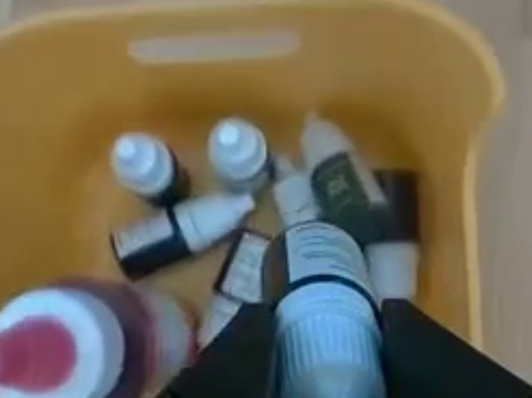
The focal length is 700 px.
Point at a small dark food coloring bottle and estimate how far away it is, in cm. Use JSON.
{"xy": [176, 234], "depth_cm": 22.1}
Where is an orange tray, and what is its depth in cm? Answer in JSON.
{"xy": [364, 55], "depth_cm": 19.0}
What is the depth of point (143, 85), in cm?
20.6
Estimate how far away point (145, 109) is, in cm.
21.9
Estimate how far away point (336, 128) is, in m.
0.223
